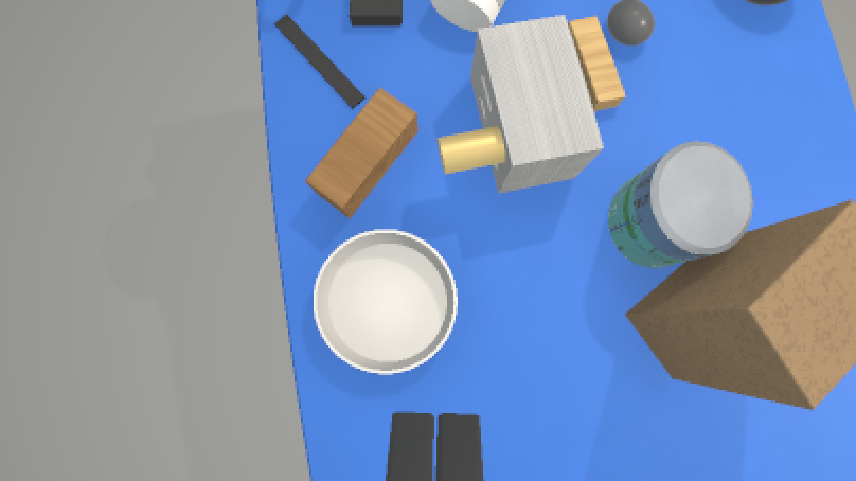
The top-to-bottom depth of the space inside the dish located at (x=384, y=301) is 3 cm.
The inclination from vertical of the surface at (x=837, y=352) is 90 deg.
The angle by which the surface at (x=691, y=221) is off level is 0 deg.
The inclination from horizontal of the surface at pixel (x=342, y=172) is 0 deg.
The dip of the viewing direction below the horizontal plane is 83 deg.
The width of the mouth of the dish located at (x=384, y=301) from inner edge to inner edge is 10 cm.
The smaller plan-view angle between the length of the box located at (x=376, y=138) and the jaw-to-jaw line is 55 deg.
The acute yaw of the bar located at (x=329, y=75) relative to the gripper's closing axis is 47 deg.
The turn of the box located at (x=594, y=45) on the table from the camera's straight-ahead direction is 11 deg.
